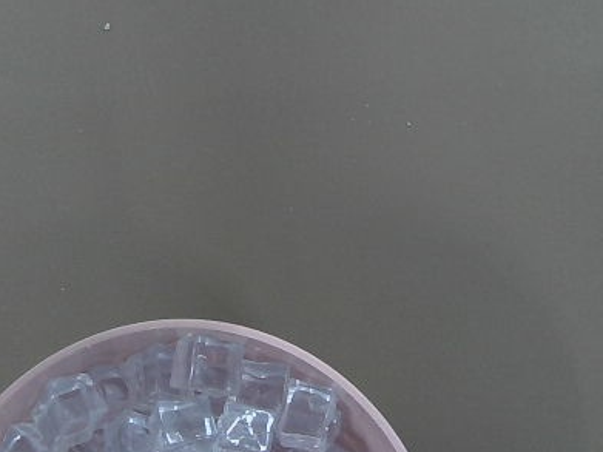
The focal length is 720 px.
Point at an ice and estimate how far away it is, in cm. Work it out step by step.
Position in the image: (306, 425)
Edges: (282, 411), (335, 423)
Size in the image = sqrt((335 - 282)^2 + (423 - 411)^2) = 54 px
Actual size: about 2.3 cm
Depth = focal length * actual size / size in the image = 720 * 2.3 / 54 = 30.7 cm
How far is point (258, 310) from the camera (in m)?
0.376
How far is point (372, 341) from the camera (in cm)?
37.1
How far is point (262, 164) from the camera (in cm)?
38.8
